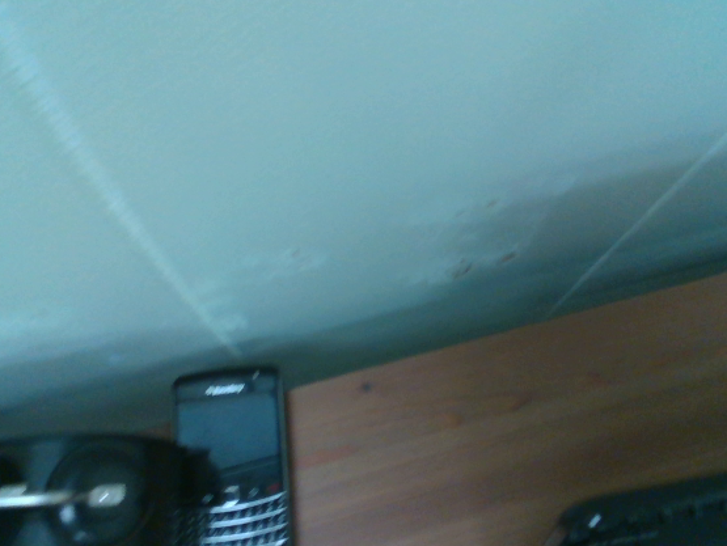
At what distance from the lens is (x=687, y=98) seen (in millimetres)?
276

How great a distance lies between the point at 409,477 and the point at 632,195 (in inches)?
6.92

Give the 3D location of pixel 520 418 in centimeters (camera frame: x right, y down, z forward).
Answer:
(8.2, 7.6, 41.4)

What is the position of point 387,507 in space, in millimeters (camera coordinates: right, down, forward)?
(12, 119, 402)

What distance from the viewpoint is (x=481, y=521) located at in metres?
0.401

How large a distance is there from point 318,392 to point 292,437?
0.027 meters

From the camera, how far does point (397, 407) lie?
1.359 ft

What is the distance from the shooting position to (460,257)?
38.4 centimetres

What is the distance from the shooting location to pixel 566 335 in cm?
42.5

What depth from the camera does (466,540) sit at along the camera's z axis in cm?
39.9

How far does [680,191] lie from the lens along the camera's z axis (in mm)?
377

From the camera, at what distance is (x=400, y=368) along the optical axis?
1.377ft

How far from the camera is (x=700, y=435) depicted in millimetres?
413

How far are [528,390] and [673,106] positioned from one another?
0.184 metres

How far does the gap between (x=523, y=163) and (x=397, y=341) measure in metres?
0.261

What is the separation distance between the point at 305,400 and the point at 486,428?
0.095 meters

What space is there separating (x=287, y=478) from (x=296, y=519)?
0.022m

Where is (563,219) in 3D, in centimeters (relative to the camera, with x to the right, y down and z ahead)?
(9.3, -2.5, 37.0)
